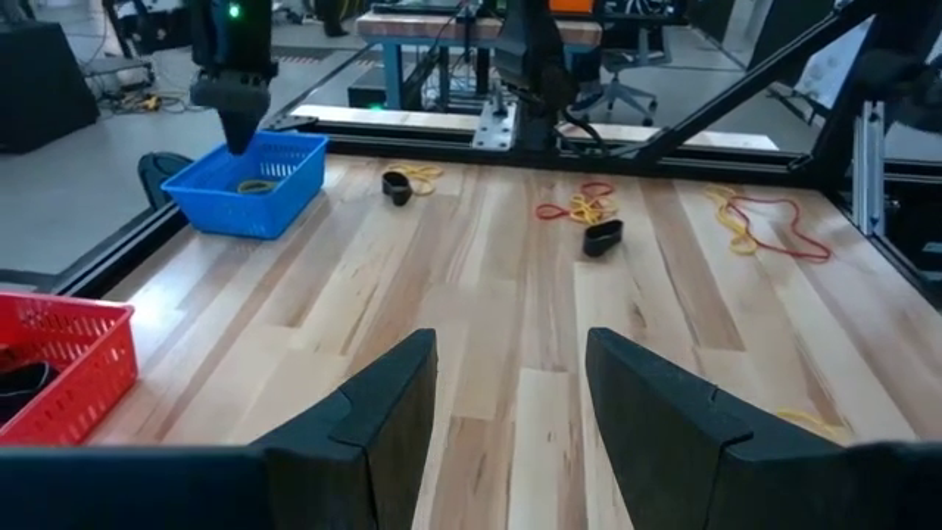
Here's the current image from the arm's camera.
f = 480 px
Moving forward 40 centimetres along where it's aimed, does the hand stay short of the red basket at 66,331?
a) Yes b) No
b
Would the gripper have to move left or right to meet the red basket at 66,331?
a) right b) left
b
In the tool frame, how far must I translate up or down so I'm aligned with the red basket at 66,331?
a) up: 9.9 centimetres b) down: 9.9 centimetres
b
